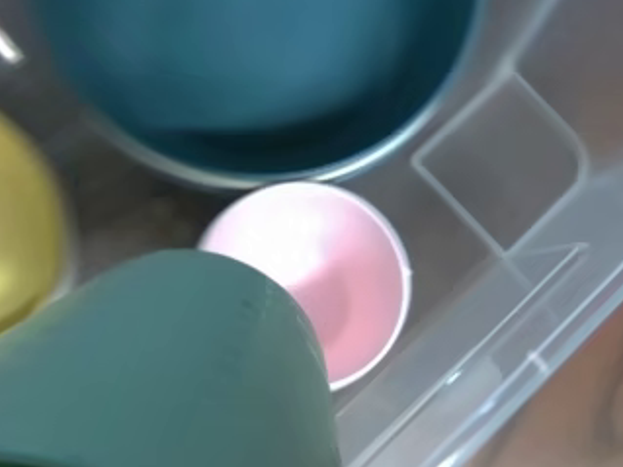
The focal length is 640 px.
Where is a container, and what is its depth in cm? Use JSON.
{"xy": [598, 102], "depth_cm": 34.2}
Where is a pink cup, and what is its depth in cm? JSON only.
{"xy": [303, 231], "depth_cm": 23.2}
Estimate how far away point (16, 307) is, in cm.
26.3
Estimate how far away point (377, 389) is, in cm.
31.7
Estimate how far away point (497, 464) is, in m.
0.319
